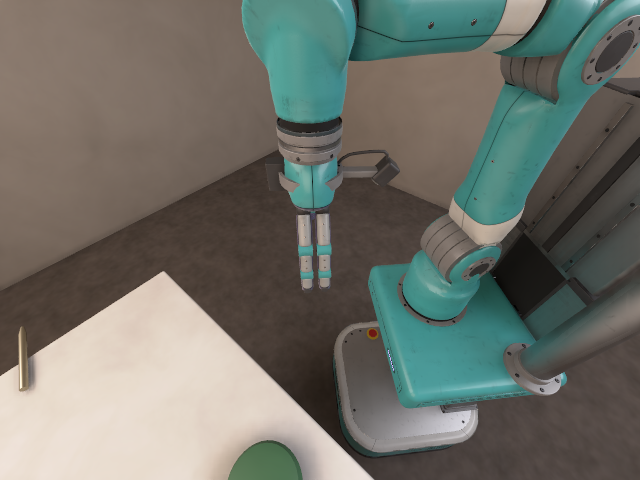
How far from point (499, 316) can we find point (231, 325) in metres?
1.195

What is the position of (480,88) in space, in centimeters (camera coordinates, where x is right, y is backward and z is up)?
(90.3, -149.0, 85.3)

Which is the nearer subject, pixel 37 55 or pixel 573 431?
pixel 573 431

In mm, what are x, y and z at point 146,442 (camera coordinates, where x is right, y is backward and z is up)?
(-282, -430, -329)

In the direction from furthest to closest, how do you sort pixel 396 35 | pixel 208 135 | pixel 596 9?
pixel 208 135 → pixel 596 9 → pixel 396 35

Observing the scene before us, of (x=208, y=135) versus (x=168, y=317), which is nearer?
(x=168, y=317)

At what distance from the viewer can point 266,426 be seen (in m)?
0.447

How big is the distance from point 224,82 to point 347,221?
1.358 meters

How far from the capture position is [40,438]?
433 millimetres

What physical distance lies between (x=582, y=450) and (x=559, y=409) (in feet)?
0.446

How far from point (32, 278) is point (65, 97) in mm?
1053

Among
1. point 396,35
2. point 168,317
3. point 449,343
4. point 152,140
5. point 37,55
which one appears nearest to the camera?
point 396,35

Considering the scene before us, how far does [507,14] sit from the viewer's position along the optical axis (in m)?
0.194

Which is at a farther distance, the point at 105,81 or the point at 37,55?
the point at 105,81

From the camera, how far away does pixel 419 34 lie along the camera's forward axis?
18.9 cm

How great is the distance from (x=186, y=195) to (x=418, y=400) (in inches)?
85.46

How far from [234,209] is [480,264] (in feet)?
6.066

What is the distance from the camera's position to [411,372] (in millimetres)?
475

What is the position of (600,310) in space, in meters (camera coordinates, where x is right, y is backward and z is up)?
(0.358, -0.338, -0.090)

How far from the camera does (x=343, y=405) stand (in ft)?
2.993

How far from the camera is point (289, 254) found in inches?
67.03

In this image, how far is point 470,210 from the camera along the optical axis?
388 mm

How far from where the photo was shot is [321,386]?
3.837ft
